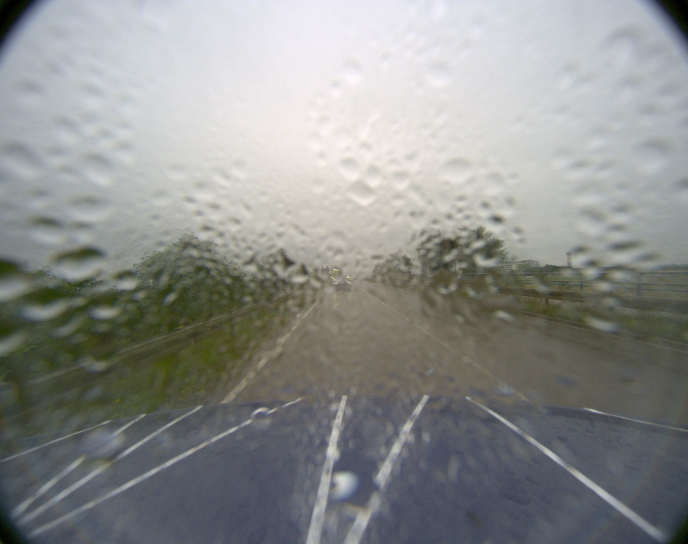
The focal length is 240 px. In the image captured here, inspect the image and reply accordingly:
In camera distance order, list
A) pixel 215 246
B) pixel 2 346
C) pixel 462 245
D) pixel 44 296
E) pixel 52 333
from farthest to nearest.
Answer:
pixel 462 245, pixel 215 246, pixel 44 296, pixel 52 333, pixel 2 346

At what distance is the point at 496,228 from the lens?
2266cm

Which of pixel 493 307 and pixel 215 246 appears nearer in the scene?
pixel 493 307

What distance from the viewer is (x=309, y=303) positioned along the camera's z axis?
45.1 ft

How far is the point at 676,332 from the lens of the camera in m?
5.26

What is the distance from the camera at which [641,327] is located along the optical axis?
18.9 ft

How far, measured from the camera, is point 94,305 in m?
7.39

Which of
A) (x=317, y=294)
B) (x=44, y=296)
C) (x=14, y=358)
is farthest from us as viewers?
(x=317, y=294)

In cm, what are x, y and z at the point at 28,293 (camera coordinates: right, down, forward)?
(-813, 48, 618)

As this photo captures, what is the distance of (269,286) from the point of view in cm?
2666

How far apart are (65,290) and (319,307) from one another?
865cm

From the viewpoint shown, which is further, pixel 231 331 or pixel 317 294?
pixel 317 294

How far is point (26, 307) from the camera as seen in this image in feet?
22.8

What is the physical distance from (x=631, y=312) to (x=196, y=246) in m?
15.8

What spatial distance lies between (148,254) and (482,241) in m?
24.9

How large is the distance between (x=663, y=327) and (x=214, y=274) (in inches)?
631

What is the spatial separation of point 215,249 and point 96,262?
540 cm

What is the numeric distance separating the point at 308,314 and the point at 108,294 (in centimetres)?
646

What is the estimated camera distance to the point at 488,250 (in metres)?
21.1

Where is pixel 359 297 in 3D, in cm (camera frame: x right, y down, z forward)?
(94, 156, 1636)

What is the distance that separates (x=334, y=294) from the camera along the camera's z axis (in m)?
19.4

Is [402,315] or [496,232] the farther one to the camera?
[496,232]

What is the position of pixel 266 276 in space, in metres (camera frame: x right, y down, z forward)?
(-8.33, 0.15, 25.50)
